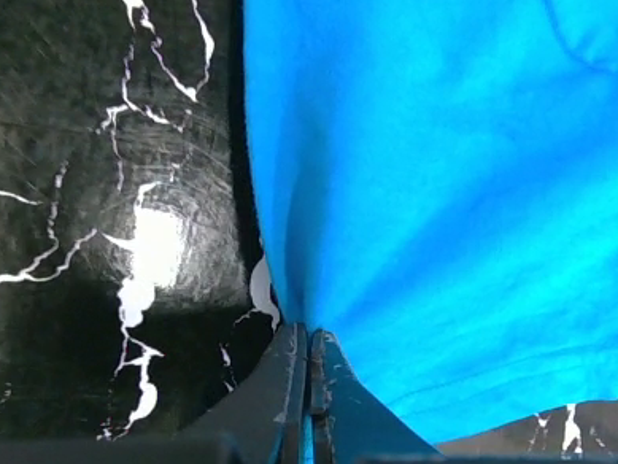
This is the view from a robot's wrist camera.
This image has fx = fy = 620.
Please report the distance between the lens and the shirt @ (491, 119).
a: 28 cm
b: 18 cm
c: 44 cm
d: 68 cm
b: 18 cm
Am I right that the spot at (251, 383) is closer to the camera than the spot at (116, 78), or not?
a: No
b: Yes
b: Yes
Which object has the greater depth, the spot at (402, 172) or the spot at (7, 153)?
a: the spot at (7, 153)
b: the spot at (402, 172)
b: the spot at (402, 172)
